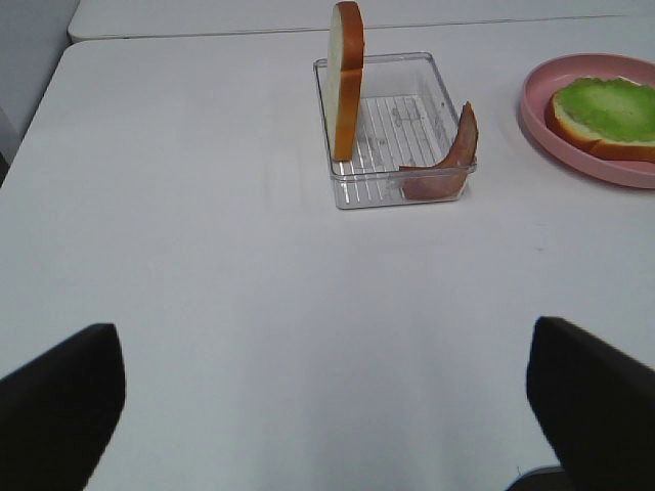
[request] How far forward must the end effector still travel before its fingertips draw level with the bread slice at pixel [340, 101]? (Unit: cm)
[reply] 38.0
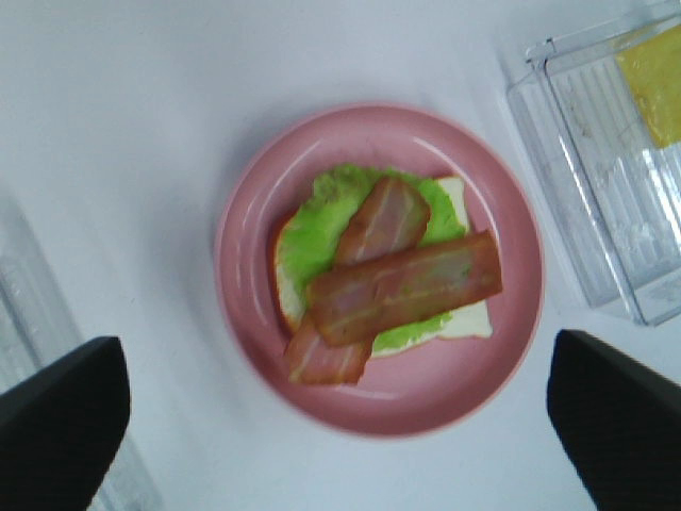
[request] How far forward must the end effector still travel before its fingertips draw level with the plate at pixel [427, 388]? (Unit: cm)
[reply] 18.2
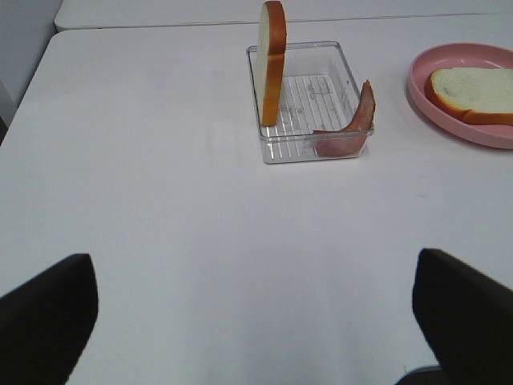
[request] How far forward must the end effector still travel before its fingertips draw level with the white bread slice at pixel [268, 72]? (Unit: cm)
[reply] 37.6
